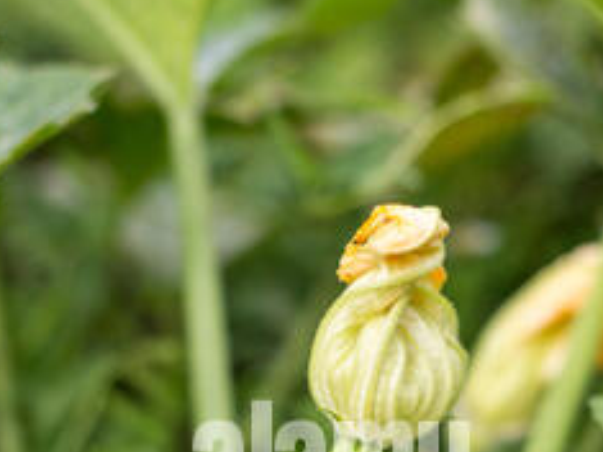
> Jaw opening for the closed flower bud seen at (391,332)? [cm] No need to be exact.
4cm.
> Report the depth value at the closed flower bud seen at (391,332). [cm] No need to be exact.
59cm.
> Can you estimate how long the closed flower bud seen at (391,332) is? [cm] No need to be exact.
7cm.
